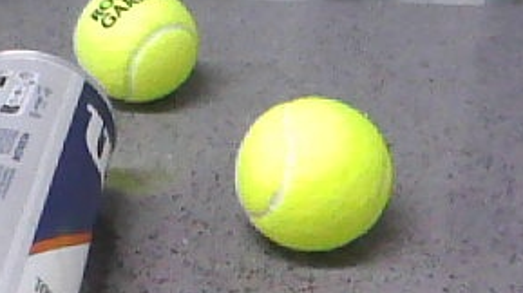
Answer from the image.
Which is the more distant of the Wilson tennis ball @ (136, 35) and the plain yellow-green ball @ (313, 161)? The Wilson tennis ball.
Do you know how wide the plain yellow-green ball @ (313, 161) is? ~6.5 centimetres.
